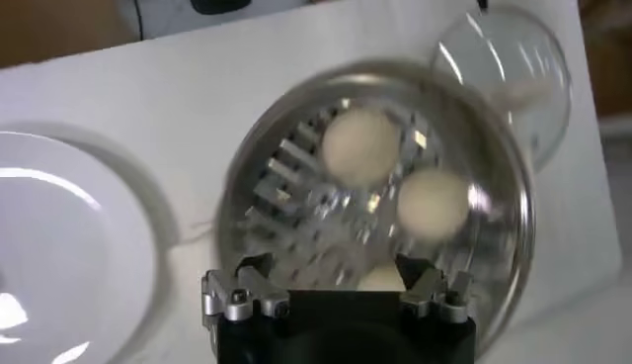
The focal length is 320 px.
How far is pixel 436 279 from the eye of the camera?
173 millimetres

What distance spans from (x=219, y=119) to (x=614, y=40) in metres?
1.66

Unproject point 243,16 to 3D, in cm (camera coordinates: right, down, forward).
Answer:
(-21.7, -47.4, 91.4)

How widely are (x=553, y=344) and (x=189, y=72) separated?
2.270 feet

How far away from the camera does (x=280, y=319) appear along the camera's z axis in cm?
14.2

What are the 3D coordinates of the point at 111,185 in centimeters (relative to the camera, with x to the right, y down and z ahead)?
(-25.7, 0.2, 39.6)

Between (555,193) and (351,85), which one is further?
(555,193)

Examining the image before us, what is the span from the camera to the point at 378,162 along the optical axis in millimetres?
299

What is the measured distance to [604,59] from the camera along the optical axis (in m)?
1.34

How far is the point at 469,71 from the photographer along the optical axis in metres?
0.53

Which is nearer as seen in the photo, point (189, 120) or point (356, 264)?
point (356, 264)

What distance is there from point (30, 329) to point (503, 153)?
1.931 feet

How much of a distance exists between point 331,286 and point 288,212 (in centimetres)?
8.9

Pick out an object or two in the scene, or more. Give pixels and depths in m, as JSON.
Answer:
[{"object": "steamer", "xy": [493, 177], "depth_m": 0.341}]

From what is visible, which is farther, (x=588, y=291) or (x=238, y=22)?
(x=588, y=291)

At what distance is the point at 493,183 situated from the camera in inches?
13.55

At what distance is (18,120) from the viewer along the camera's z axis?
388 mm

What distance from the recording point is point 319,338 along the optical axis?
0.13m
